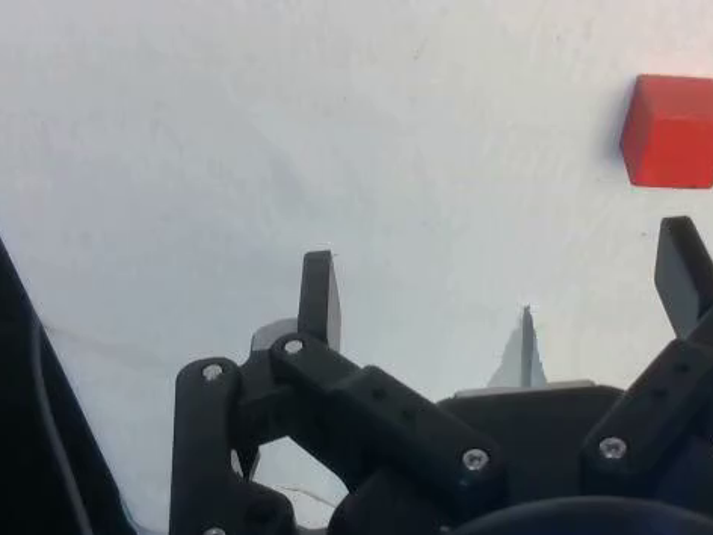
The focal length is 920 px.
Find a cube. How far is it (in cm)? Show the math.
Location: (679, 130)
Endpoints: (674, 188), (681, 76)
Span in pixels = sqrt((681 - 674)^2 + (188 - 76)^2) = 112 px
Actual span: about 6.7 cm
Distance from the camera = focal length * actual span / span in pixels = 920 * 6.7 / 112 = 55.0 cm
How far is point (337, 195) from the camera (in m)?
0.631
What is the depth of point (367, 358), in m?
0.744
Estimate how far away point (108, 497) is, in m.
0.926
